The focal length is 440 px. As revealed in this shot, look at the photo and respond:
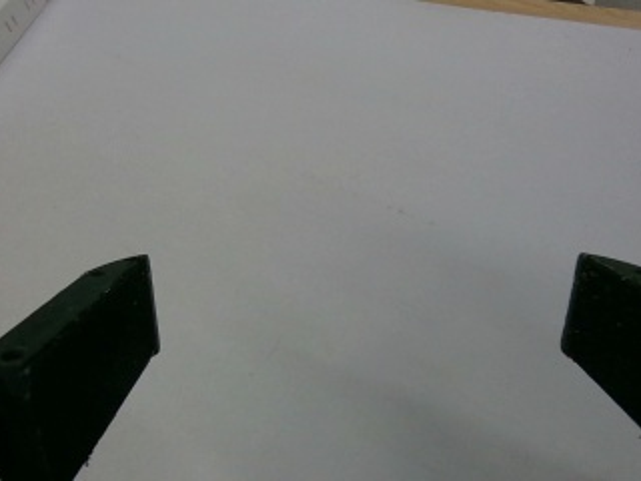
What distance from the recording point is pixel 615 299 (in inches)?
3.16

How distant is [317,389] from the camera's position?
14.1 centimetres

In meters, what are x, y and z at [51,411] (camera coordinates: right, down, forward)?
(-0.038, 0.024, 0.061)

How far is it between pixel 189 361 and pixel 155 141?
0.454ft

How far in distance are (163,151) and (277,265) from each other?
0.10 meters

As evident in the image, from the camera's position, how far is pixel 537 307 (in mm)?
156

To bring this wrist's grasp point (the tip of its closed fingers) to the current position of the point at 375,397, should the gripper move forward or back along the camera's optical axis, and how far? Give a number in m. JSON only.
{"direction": "forward", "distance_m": 0.025}

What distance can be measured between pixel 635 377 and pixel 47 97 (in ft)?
1.08

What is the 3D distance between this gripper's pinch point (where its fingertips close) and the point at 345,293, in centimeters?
5.4

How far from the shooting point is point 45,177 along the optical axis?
0.22 meters

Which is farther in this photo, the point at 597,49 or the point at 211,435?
the point at 597,49

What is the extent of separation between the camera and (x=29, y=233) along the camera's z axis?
197 millimetres

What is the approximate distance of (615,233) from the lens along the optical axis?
17.6cm

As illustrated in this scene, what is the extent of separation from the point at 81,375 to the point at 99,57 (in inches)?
12.36

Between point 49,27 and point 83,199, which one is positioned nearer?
point 83,199

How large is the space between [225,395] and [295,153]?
127mm

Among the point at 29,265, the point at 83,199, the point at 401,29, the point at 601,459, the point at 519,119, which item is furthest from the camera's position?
the point at 401,29

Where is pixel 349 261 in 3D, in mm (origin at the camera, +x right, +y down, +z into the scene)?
(12, 8, 175)

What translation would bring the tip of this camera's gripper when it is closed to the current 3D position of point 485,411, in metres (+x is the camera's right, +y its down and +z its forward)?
(0.042, 0.046, 0.020)

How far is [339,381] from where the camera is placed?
142 mm

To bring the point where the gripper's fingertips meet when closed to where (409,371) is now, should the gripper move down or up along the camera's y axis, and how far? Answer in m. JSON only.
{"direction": "down", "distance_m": 0.037}

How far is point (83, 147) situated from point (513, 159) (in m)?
0.23

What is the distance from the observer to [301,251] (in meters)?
0.18

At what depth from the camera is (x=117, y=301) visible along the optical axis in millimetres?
79

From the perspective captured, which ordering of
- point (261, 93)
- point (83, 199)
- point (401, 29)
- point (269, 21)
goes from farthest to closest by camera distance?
point (269, 21)
point (401, 29)
point (261, 93)
point (83, 199)

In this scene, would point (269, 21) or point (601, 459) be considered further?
point (269, 21)

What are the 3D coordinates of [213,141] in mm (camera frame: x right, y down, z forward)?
(-58, -54, 235)
